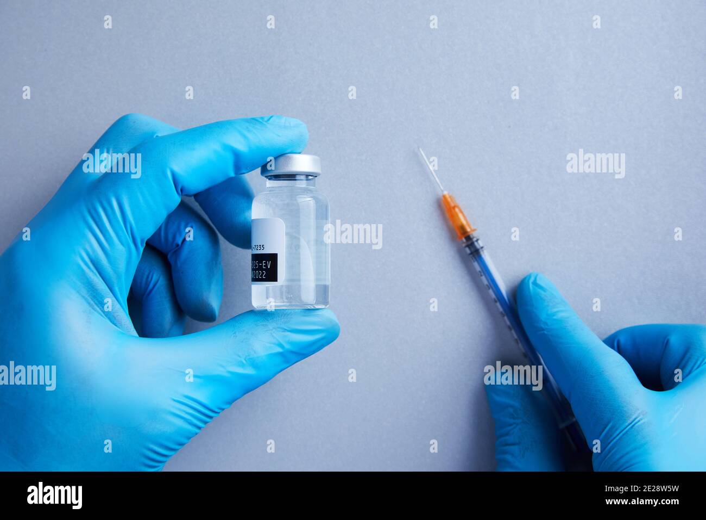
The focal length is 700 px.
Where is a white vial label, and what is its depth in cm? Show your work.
Location: (268, 251)
Endpoints: (267, 284), (268, 218)
Size in pixels = √((268 - 267)² + (284 - 218)²) = 66 px
Physical size ≈ 2.1 cm
Distance from the camera = focal length · physical size / size in pixels = 700 · 2.1 / 66 = 22.3 cm
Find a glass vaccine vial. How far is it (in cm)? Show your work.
Location: (290, 237)
Endpoints: (289, 308), (291, 153)
Size in pixels = √((291 - 289)² + (308 - 153)²) = 155 px
Physical size ≈ 5.4 cm
Distance from the camera = focal length · physical size / size in pixels = 700 · 5.4 / 155 = 24.4 cm
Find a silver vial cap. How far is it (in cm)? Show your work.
Location: (292, 166)
Endpoints: (260, 167), (320, 163)
Size in pixels = √((320 - 260)² + (167 - 163)²) = 60 px
Physical size ≈ 2.0 cm
Distance from the camera = focal length · physical size / size in pixels = 700 · 2.0 / 60 = 23.3 cm
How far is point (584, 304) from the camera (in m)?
0.293
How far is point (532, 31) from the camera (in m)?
0.290
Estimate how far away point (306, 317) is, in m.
0.249
